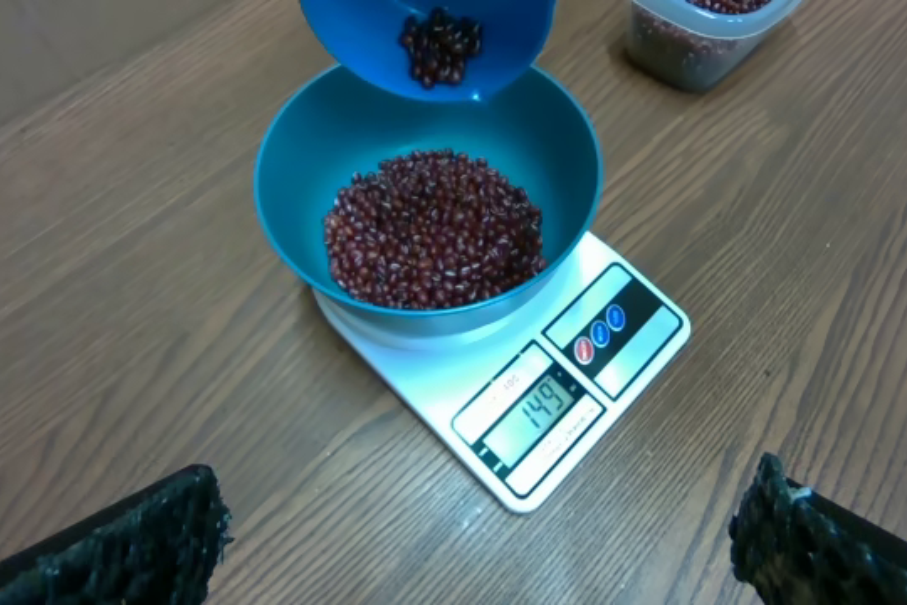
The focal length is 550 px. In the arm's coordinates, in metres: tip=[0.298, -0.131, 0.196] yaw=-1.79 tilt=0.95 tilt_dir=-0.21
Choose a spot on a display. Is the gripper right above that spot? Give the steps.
Display: at (531, 417)
Where the gripper would land: (490, 562)
Error right in the picture ~ 0.021 m
Error up in the picture ~ 0.069 m
Picture right, in the arm's axes = (cos(yaw), sin(yaw)) = (cos(-1.79), sin(-1.79)) = (-0.217, -0.976)
Picture up, in the arm's axes = (-sin(yaw), cos(yaw)) = (0.976, -0.217)
Move = error right * picture right + error up * picture up = 0.021 * (-0.217, -0.976) + 0.069 * (0.976, -0.217) = (0.063, -0.035) m
New position = tip + move = (0.298, -0.131) + (0.063, -0.035) = (0.361, -0.166) m
Length of the move = sqrt(0.063**2 + (-0.035)**2) = 0.072 m
Lined up (within 0.02 m)? 0.072 >= 0.02, so no
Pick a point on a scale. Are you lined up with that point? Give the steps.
Scale: at (519, 387)
Where the gripper would land: (490, 562)
Error right in the picture ~ 0.016 m
Error up in the picture ~ 0.085 m
Picture right, in the arm's axes = (cos(yaw), sin(yaw)) = (cos(-1.79), sin(-1.79)) = (-0.217, -0.976)
Picture up, in the arm's axes = (-sin(yaw), cos(yaw)) = (0.976, -0.217)
Move = error right * picture right + error up * picture up = 0.016 * (-0.217, -0.976) + 0.085 * (0.976, -0.217) = (0.079, -0.034) m
New position = tip + move = (0.298, -0.131) + (0.079, -0.034) = (0.377, -0.165) m
Length of the move = sqrt(0.079**2 + (-0.034)**2) = 0.086 m
Lined up (within 0.02 m)? 0.086 >= 0.02, so no
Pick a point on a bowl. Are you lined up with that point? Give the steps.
Bowl: at (345, 126)
Where the gripper would land: (490, 562)
Error right in the picture ~ -0.085 m
Error up in the picture ~ 0.221 m
Picture right, in the arm's axes = (cos(yaw), sin(yaw)) = (cos(-1.79), sin(-1.79)) = (-0.217, -0.976)
Picture up, in the arm's axes = (-sin(yaw), cos(yaw)) = (0.976, -0.217)
Move = error right * picture right + error up * picture up = -0.085 * (-0.217, -0.976) + 0.221 * (0.976, -0.217) = (0.234, 0.035) m
New position = tip + move = (0.298, -0.131) + (0.234, 0.035) = (0.532, -0.096) m
Length of the move = sqrt(0.234**2 + 0.035**2) = 0.237 m
Lined up (within 0.02 m)? 0.237 >= 0.02, so no
